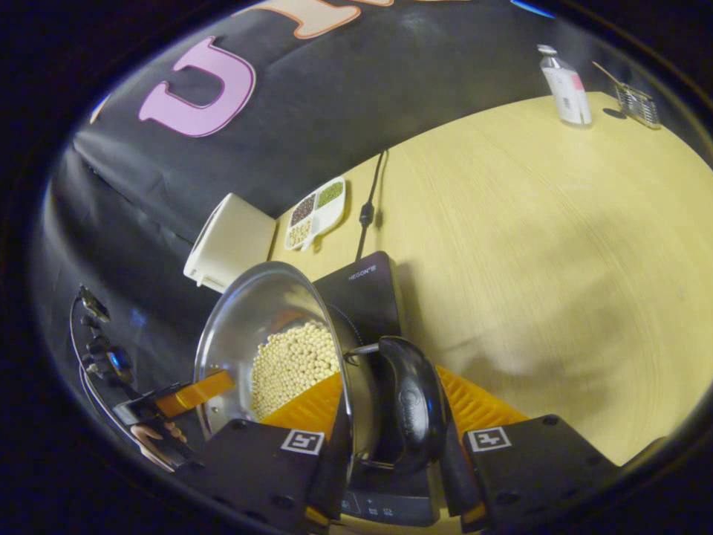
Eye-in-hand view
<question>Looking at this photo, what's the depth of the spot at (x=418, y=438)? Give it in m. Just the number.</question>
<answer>0.075</answer>
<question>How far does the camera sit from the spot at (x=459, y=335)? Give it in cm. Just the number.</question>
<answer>21.5</answer>
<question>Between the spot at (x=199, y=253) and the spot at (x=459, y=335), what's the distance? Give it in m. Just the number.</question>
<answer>0.467</answer>
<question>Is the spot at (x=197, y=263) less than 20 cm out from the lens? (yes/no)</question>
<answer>No</answer>
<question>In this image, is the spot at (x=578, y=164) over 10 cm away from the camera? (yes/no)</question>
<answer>Yes</answer>
